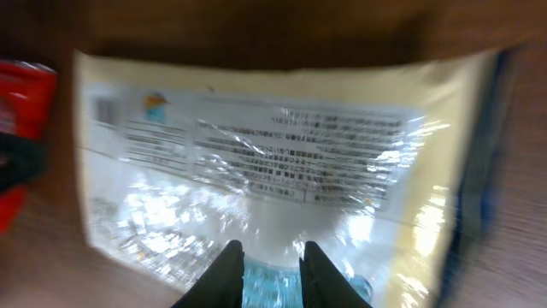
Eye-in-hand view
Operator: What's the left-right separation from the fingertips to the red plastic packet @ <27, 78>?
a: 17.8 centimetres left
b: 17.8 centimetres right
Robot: a
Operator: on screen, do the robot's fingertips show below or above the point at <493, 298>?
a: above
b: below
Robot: a
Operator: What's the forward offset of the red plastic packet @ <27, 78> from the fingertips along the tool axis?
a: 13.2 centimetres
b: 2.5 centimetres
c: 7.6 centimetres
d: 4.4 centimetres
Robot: a
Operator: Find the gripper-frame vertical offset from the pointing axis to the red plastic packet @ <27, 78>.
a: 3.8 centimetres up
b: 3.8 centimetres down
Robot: a
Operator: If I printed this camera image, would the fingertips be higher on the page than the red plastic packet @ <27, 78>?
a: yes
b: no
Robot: b
